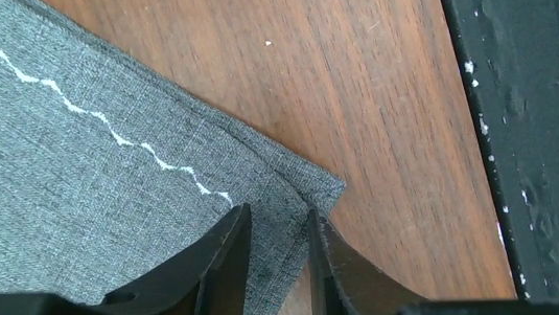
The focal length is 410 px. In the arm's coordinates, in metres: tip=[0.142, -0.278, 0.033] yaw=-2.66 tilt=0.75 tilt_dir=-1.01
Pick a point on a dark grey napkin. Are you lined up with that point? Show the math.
Dark grey napkin: pixel (98, 169)
Where the gripper would land if lowered vertically: (283, 206)
Gap right in the picture: about -0.076 m
Gap up in the picture: about 0.015 m
Picture right, in the arm's axes = (cos(yaw), sin(yaw)) = (cos(-2.66), sin(-2.66)) = (-0.886, -0.463)
Picture up, in the arm's axes = (-sin(yaw), cos(yaw)) = (0.463, -0.886)
Move = gap right * picture right + gap up * picture up = -0.076 * (-0.886, -0.463) + 0.015 * (0.463, -0.886) = (0.074, 0.022) m
New position = tip + move = (0.142, -0.278) + (0.074, 0.022) = (0.216, -0.256) m
Length of the move = sqrt(0.074^2 + 0.022^2) = 0.077 m
Lined up (within 0.02 m)? 0.077 >= 0.02, so no
